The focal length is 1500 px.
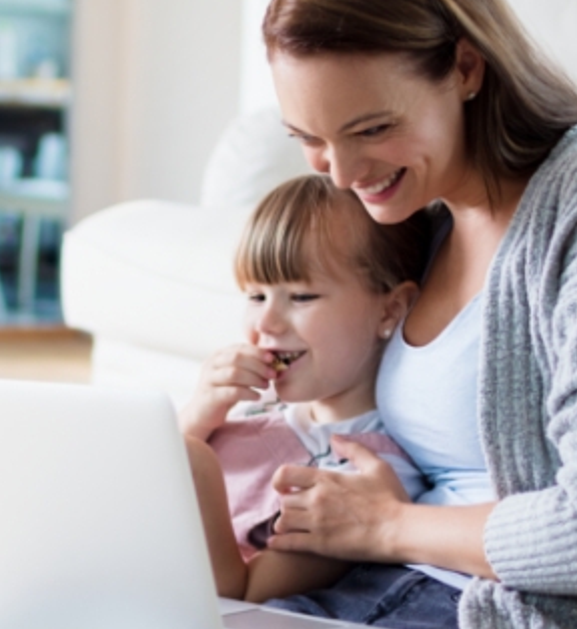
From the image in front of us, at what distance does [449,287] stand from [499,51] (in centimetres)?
23

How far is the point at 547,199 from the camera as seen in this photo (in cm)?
118

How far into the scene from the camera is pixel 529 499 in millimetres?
1105

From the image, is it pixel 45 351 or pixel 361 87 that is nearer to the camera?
pixel 361 87

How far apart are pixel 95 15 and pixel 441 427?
171 inches

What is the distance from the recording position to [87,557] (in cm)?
106

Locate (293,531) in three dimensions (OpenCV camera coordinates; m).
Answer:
(0.00, 0.18, 1.25)

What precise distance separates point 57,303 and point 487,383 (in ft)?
19.2

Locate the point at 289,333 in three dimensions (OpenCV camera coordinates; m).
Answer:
(0.00, 0.02, 1.39)

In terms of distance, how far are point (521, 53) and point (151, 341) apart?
1308 mm

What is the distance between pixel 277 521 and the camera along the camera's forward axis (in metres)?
1.28

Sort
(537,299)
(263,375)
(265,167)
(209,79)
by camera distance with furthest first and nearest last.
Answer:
(209,79) > (265,167) > (263,375) > (537,299)

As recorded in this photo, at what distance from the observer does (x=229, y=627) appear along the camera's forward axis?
1229 millimetres

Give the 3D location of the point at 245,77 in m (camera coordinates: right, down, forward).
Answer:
(-0.13, -0.73, 4.71)

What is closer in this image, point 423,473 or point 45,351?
point 423,473

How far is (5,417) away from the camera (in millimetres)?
1054

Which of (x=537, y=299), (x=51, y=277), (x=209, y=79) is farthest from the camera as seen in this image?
(x=51, y=277)

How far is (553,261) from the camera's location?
1148 mm

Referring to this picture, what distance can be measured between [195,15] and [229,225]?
270 cm

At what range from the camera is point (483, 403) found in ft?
3.85

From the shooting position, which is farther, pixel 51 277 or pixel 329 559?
pixel 51 277

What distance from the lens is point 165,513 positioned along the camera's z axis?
1.00 meters

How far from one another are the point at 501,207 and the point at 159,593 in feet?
1.47
